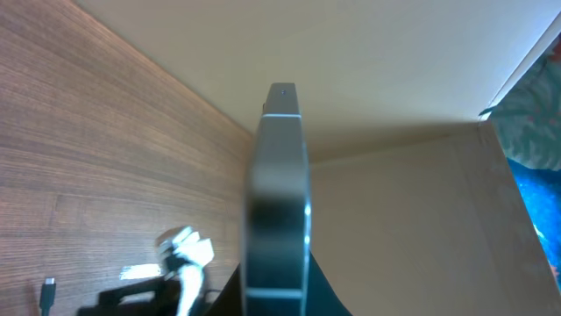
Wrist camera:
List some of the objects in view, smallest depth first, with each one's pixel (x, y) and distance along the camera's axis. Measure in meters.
black usb cable: [47, 294]; 0.309 m
green fabric: [527, 122]; 2.262 m

